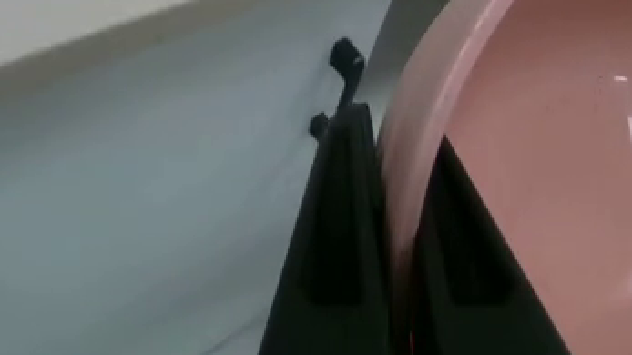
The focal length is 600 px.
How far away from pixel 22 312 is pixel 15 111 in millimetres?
188

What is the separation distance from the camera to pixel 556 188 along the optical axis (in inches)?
6.05

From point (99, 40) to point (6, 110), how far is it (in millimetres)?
49

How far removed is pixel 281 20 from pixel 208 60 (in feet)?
0.151

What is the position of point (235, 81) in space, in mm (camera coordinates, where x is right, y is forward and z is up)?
(-45, 334, 54)

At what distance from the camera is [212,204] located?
1.474ft

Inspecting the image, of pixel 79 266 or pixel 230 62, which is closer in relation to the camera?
pixel 230 62

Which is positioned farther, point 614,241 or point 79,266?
point 79,266

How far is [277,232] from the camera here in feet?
2.005

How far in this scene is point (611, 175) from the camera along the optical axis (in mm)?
155

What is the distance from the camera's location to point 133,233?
39.9cm

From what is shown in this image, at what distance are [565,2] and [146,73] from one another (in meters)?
0.200

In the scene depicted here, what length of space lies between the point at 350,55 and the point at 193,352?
20.54 inches

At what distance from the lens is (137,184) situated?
1.159 feet

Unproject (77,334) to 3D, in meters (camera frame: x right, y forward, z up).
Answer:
(-0.183, 0.467, -0.120)

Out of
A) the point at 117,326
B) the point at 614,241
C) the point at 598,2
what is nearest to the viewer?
the point at 598,2

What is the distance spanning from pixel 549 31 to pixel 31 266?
31.4 centimetres

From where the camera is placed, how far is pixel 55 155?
28.1cm

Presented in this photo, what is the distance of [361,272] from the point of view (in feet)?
0.258

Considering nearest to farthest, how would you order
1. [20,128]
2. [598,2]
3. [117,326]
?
[598,2], [20,128], [117,326]

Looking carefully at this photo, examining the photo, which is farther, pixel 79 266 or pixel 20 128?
pixel 79 266

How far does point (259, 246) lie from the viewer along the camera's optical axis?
610mm

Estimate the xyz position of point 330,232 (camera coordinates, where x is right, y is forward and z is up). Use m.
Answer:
(0.002, 0.087, -0.008)
